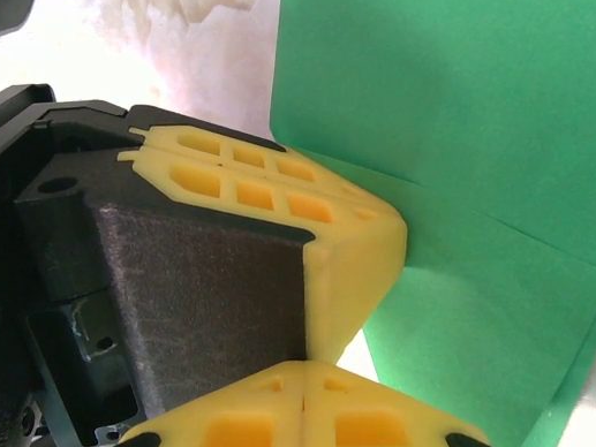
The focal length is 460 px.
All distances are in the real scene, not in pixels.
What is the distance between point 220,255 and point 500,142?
58mm

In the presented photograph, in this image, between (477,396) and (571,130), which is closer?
(571,130)

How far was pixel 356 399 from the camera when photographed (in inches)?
2.89

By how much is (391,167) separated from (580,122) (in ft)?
0.134

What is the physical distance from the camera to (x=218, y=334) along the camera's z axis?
0.085 meters

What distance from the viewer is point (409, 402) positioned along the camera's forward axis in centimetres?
7.2

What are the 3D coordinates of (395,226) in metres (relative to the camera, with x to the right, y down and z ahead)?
(0.022, 0.001, 0.102)

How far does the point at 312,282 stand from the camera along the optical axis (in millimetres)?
81

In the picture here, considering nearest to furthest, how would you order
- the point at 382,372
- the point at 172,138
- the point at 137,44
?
the point at 172,138 < the point at 382,372 < the point at 137,44

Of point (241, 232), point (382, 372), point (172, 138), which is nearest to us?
point (241, 232)

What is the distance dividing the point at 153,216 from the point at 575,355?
3.26 inches

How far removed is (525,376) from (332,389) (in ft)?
0.148

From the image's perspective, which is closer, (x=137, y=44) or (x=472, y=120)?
(x=472, y=120)

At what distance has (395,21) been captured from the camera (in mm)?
98

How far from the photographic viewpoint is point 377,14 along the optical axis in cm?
10.1

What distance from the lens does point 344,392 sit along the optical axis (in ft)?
0.251

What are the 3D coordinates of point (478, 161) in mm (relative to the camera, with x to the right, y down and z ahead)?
(37, -13, 92)

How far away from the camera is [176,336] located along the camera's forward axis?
85 millimetres

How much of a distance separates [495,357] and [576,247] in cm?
3.1

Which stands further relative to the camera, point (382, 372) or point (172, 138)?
point (382, 372)

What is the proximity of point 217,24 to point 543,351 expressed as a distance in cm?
12.9

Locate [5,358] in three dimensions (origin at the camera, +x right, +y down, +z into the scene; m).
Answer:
(-0.054, 0.025, 0.084)

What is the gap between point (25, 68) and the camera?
11.56 inches
